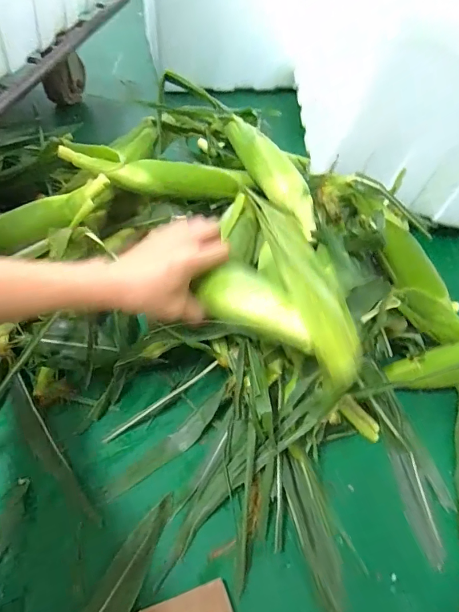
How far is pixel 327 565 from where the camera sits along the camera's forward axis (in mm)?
443

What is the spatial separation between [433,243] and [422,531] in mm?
515

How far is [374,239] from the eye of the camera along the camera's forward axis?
474 mm

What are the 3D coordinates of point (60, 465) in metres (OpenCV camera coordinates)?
(-0.199, 0.189, 0.486)

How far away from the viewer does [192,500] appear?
468mm

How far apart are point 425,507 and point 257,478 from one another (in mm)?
204

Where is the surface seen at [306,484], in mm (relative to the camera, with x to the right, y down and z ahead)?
(92, 214, 492)

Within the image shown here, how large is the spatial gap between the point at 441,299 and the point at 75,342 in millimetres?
507

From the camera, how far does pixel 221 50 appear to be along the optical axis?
1.31 m

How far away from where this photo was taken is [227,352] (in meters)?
0.50

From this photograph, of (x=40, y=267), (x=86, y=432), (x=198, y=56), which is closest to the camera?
(x=40, y=267)

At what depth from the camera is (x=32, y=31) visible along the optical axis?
89.7cm

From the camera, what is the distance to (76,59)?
35.86 inches

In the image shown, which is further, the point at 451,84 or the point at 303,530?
the point at 451,84

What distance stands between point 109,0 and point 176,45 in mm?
369

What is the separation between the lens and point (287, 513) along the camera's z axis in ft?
1.54

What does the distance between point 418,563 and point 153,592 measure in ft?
0.94

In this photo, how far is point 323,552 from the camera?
451mm

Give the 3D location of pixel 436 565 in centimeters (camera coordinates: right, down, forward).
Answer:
(22.6, 28.4, 45.0)

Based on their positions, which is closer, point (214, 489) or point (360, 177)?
point (214, 489)

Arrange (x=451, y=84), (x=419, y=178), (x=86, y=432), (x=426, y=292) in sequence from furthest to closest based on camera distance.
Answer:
(x=419, y=178), (x=451, y=84), (x=426, y=292), (x=86, y=432)

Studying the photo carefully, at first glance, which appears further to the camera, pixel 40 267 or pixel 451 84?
pixel 451 84

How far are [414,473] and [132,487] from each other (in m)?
0.34
